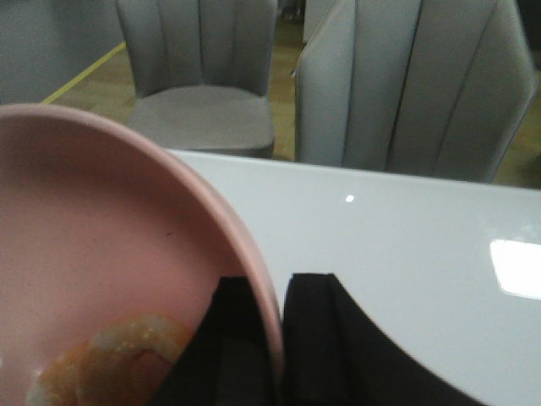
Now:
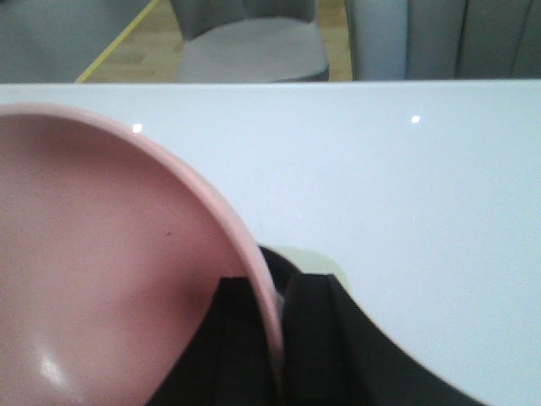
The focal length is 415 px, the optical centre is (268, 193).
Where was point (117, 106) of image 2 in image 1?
hidden
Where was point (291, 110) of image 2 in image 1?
[236, 179]
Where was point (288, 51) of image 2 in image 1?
[239, 120]
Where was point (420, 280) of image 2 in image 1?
hidden
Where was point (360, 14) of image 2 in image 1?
[307, 98]
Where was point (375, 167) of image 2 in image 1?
[311, 243]
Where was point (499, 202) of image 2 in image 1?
[418, 286]
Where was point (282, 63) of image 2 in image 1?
[232, 131]
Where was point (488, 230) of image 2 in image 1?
[408, 312]
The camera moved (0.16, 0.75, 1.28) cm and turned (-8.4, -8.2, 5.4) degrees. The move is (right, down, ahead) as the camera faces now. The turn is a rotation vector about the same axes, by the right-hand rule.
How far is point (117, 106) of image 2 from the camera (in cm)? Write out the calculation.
Same point in image 1: hidden, so can't triangulate
Depth by eye ~ 61.3 cm
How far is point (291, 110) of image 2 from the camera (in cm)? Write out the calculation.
Same point in image 1: (236, 179)
Lens distortion: small
Without the rotation = (236, 179) rotated by (8.4, 8.2, -5.4) degrees = (291, 118)
Disparity in y = 118 - 110 = 8 px, too small to triangulate
Depth by eye ~ 54.7 cm
